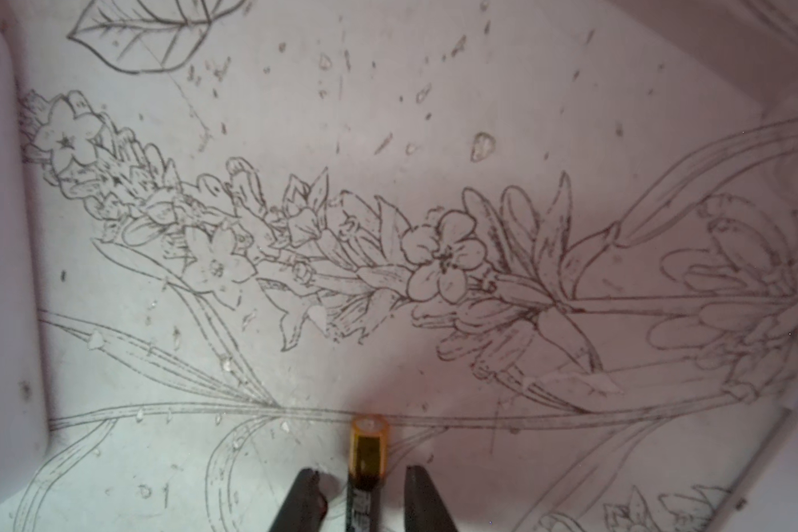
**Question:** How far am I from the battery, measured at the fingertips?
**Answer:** approximately 9 mm

